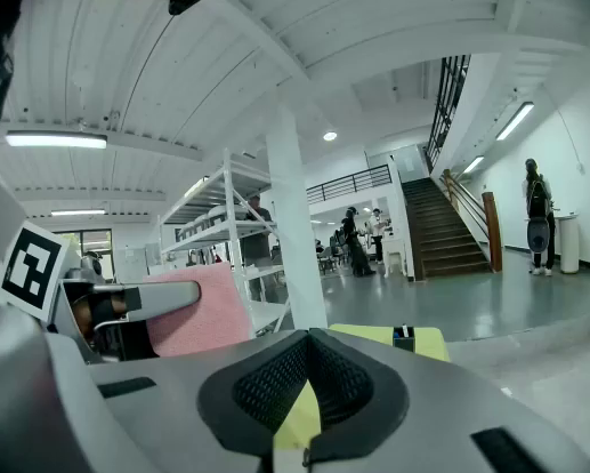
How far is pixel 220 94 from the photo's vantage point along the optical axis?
1.55 metres

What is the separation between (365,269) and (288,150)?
129.70 inches

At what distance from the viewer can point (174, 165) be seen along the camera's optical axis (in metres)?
2.66

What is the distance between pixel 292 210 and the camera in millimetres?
1500

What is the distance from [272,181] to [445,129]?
4.44 m

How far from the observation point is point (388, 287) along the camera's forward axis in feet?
8.48

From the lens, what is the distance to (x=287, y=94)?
154.2 centimetres

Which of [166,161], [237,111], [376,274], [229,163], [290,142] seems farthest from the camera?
[376,274]

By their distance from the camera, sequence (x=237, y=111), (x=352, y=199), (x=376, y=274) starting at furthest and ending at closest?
(x=352, y=199) > (x=376, y=274) > (x=237, y=111)

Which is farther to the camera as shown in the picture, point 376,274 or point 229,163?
point 376,274

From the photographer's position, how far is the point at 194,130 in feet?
6.62

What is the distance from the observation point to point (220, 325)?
0.575ft

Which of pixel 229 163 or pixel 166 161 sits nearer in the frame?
pixel 229 163

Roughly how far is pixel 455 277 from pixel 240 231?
3.24 meters

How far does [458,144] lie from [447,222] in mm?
1717

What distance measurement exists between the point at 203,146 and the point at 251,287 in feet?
7.49

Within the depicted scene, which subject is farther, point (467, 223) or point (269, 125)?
point (467, 223)

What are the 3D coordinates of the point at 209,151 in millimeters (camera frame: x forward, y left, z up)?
(2434, 1345, 1325)

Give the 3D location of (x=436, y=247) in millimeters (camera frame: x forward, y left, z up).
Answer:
(2747, -2763, -191)

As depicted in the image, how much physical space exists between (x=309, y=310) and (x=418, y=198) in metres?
4.84

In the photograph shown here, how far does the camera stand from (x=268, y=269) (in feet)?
5.05

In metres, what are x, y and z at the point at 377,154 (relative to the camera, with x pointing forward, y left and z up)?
(5.820, -3.076, 3.151)

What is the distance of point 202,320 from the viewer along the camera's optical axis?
0.553 ft
